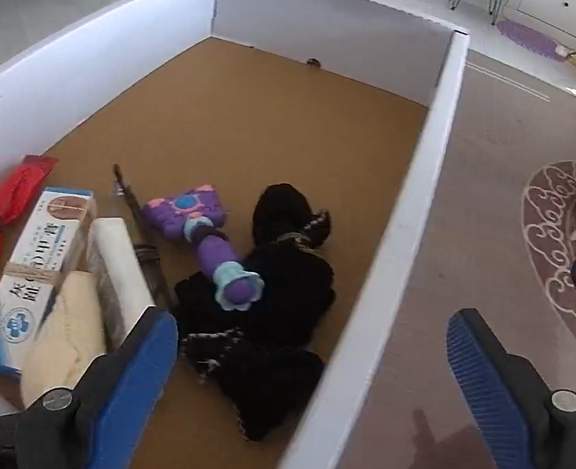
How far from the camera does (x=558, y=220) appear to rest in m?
0.343

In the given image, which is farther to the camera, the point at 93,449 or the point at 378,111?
the point at 378,111

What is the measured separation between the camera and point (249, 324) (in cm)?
23.3

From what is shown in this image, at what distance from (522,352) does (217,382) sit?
0.205 meters

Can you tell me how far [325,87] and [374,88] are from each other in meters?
0.058

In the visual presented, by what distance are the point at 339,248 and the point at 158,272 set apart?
0.128 m

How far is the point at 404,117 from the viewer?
41.7 centimetres

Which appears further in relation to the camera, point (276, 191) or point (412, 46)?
point (412, 46)

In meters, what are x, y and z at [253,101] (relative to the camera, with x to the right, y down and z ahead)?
(-0.035, -0.132, 0.407)

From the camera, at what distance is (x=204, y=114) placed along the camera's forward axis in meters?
0.385

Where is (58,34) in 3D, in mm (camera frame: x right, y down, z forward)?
(-185, -154, 272)

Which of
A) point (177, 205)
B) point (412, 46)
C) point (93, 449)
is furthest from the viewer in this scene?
point (412, 46)

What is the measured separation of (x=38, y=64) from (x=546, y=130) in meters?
0.547

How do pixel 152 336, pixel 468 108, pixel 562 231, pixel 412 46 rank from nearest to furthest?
pixel 152 336, pixel 562 231, pixel 412 46, pixel 468 108

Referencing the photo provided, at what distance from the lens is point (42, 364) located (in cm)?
17.1

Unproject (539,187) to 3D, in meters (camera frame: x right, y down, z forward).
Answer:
(0.253, -0.043, 0.371)

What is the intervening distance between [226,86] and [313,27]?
0.399 feet

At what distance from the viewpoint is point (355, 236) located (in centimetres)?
31.3

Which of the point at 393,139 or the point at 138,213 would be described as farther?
the point at 393,139

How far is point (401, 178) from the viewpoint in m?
0.360

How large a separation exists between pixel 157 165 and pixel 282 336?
0.184 metres

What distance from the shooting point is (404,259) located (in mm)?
179

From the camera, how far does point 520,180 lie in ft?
1.226
